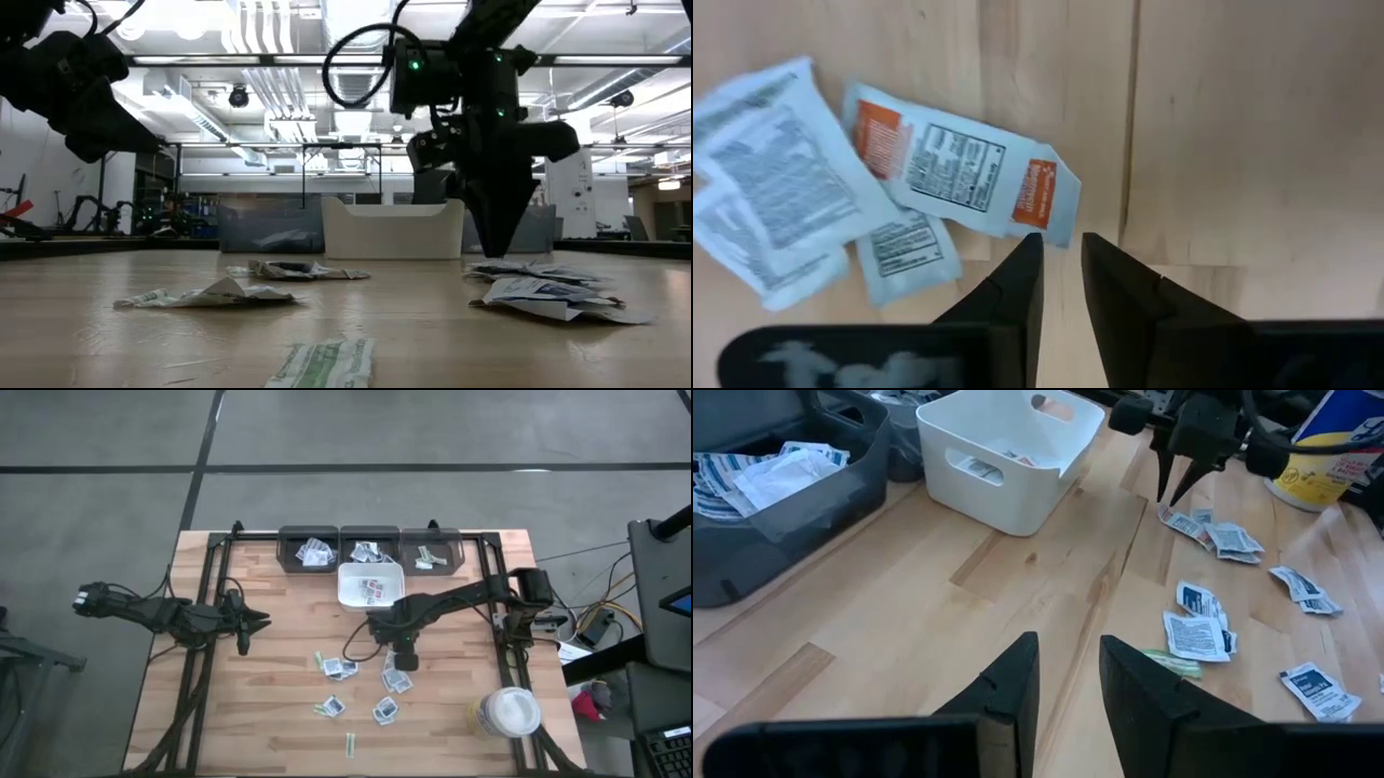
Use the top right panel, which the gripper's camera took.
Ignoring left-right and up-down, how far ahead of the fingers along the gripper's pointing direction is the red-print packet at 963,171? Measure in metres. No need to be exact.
0.01 metres in the pointing direction.

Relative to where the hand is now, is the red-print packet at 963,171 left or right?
Left, as far as I can tell.

